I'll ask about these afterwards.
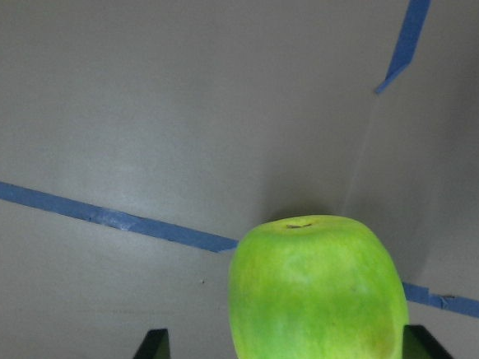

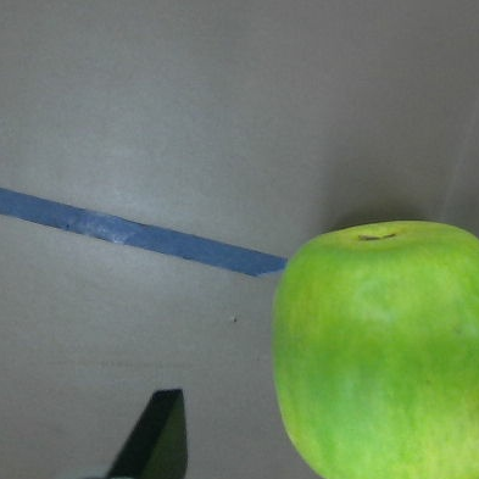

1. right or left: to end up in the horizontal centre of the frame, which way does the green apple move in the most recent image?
left
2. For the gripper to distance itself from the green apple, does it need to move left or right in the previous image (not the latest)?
left
